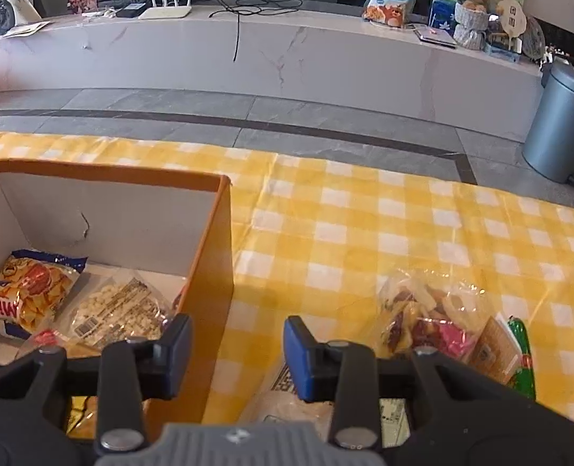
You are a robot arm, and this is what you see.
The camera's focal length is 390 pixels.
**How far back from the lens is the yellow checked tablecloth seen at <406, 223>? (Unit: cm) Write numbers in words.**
forty centimetres

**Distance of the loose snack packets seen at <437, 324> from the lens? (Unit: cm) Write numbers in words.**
twenty-four centimetres

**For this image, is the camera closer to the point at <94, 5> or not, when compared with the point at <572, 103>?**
no

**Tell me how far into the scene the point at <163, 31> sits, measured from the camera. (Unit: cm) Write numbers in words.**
one hundred twenty-nine centimetres

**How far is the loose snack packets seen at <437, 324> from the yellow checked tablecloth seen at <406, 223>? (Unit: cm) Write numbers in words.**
seventeen centimetres

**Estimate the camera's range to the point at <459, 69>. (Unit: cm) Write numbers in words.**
one hundred twenty-five centimetres

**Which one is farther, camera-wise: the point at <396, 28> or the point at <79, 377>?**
the point at <396, 28>

